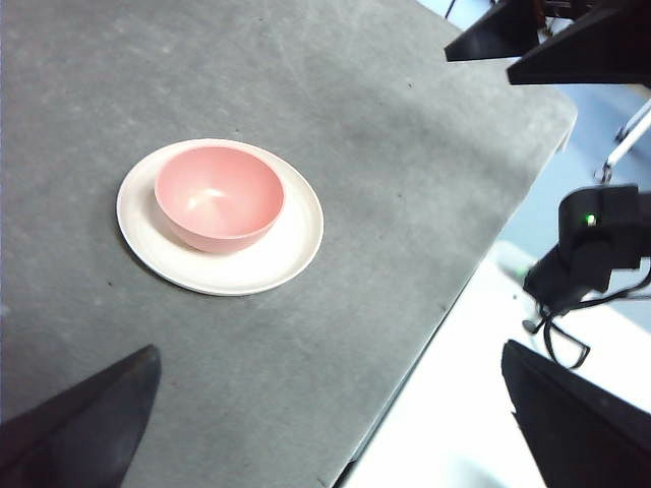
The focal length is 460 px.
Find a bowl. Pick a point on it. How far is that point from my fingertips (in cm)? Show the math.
Where the fingertips would meet: pixel (336, 355), depth ≈ 12.3 cm
Bowl: pixel (218, 197), depth ≈ 48.8 cm
Ahead = object depth − fingertip depth = 48.8 − 12.3 = 36.5 cm
Right of the fingertips ≈ -12.2 cm
Down from the fingertips ≈ -7.9 cm
Distance = √(ahead² + right² + down²) = √(36.5² + (-12.2)² + (-7.9)²) = 39.3 cm
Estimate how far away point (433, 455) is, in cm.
40.2
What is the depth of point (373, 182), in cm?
59.1
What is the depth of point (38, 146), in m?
0.48
